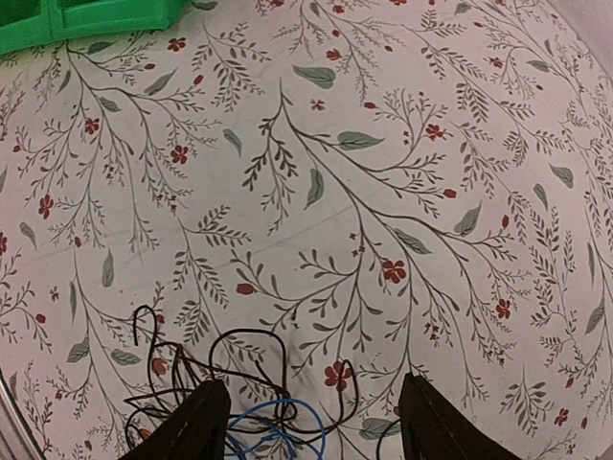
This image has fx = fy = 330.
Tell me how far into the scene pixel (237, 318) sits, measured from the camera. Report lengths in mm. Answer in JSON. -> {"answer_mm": 193}
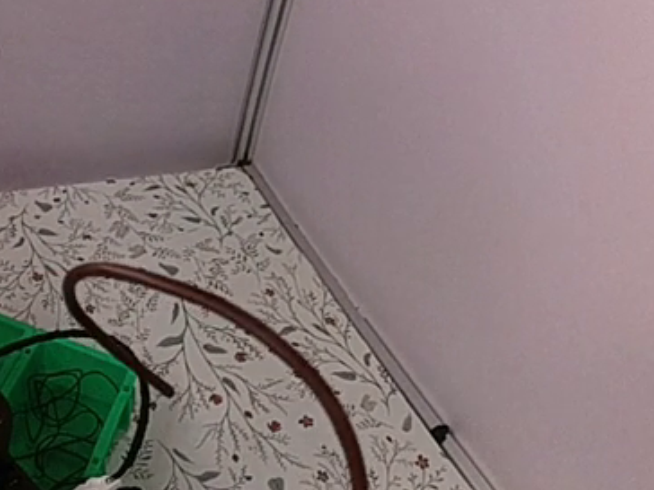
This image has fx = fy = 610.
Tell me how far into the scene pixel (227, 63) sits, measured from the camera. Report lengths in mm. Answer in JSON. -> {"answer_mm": 981}
